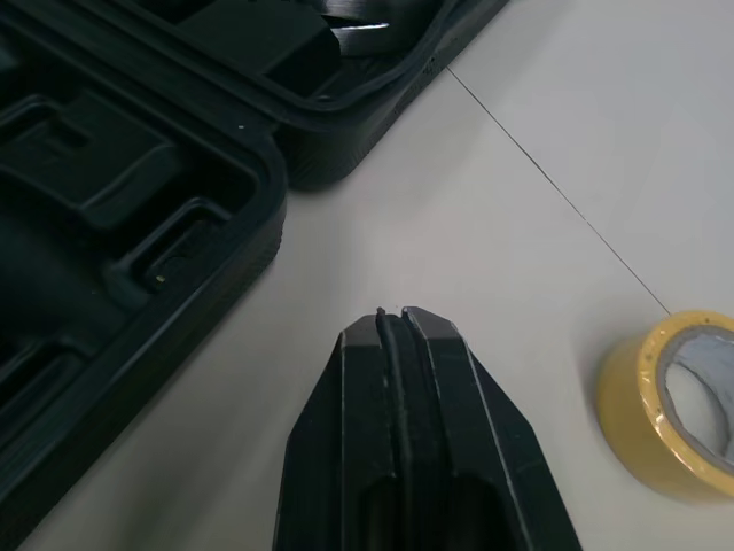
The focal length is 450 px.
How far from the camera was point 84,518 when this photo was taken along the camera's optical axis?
0.279 feet

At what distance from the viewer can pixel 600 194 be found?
14.4 centimetres

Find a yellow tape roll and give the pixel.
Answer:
(677, 402)

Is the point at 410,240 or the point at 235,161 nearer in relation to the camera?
the point at 235,161

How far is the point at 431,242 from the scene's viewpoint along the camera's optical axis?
0.126 metres

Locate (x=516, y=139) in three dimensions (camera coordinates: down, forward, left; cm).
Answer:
(-4.6, 15.0, -5.0)

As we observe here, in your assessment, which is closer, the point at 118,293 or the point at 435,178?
the point at 118,293

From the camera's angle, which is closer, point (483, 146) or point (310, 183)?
point (310, 183)

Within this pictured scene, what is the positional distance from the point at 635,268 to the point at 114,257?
0.140 metres

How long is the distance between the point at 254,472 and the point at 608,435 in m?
0.082

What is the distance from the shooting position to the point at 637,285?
130mm

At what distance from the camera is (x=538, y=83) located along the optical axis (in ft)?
0.545

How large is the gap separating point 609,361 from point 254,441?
0.087 meters

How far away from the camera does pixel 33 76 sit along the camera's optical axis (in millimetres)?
115

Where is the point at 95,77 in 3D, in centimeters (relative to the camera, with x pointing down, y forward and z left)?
(-5.0, 11.2, 6.8)

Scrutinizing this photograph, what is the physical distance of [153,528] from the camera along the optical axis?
8.6 cm

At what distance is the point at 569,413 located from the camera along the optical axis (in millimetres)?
111

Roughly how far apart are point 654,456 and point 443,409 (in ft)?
0.219
